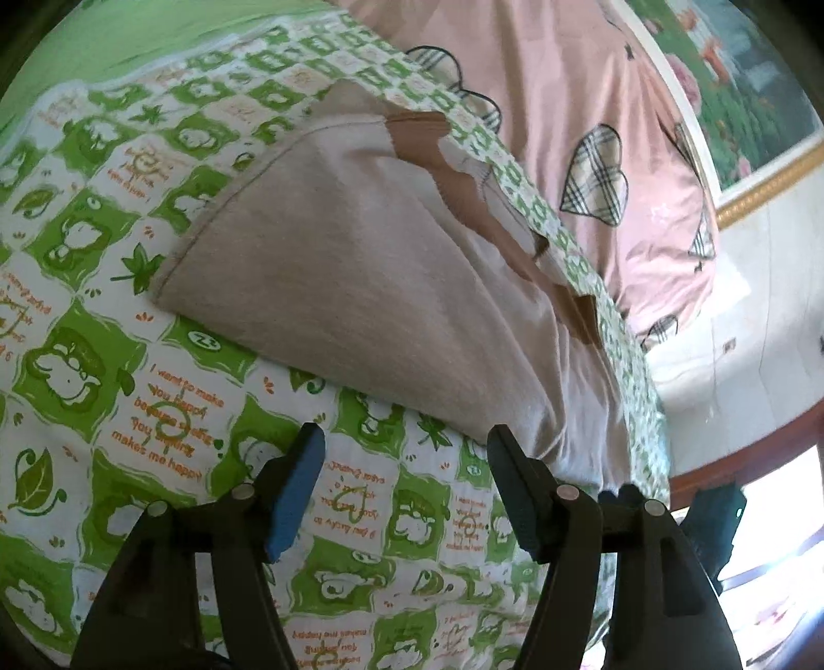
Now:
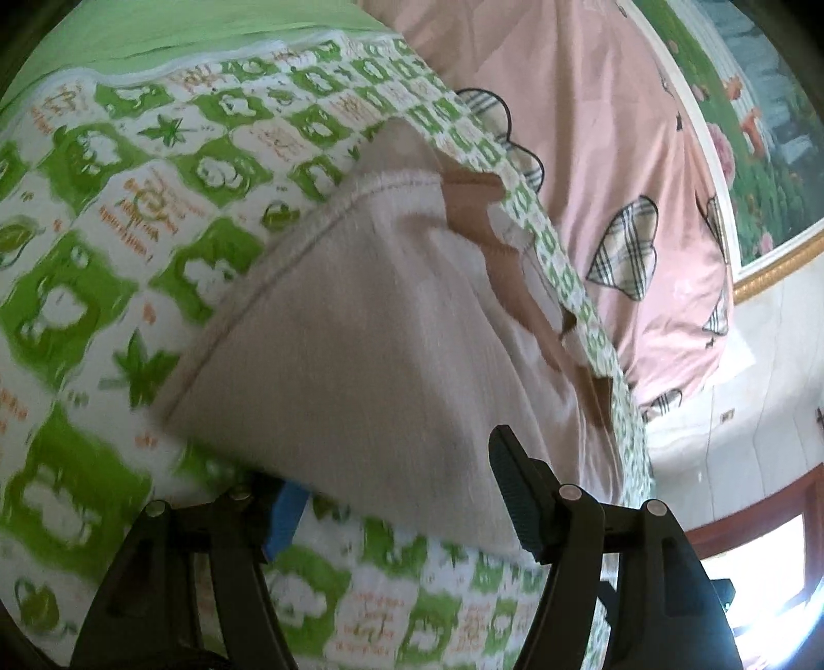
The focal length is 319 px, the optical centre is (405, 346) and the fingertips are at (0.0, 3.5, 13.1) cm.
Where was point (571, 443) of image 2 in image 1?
[547, 340]
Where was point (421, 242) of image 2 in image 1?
[367, 166]
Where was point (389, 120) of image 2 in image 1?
[337, 82]
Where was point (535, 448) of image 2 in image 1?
[502, 335]
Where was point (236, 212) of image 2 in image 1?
[213, 162]
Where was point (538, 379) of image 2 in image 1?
[501, 279]
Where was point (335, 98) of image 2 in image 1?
[287, 72]
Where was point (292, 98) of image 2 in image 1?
[249, 77]
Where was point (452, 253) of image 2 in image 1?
[400, 175]
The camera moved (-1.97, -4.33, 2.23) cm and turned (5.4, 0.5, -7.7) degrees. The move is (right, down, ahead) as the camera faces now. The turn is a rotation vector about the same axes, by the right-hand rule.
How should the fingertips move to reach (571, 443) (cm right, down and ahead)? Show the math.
Match in image 1: (547, 340)
Lens distortion: too large to triangulate
Depth by eye ~ 22.8 cm
Right of the camera ~ 13.7 cm
Down from the camera ~ 8.0 cm
From the fingertips = (right, down, depth) - fingertips = (13.7, 8.0, 22.8) - (0.0, 3.5, 13.1) = (13.7, 4.5, 9.7) cm
Between the fingers? no
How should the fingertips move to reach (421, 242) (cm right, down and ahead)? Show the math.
Match in image 1: (367, 166)
Lens distortion: too large to triangulate
Depth by eye ~ 15.9 cm
Right of the camera ~ 0.8 cm
Down from the camera ~ -5.4 cm
From the fingertips = (right, down, depth) - fingertips = (0.8, -5.4, 15.9) - (0.0, 3.5, 13.1) = (0.8, -8.9, 2.8) cm
Between the fingers? no
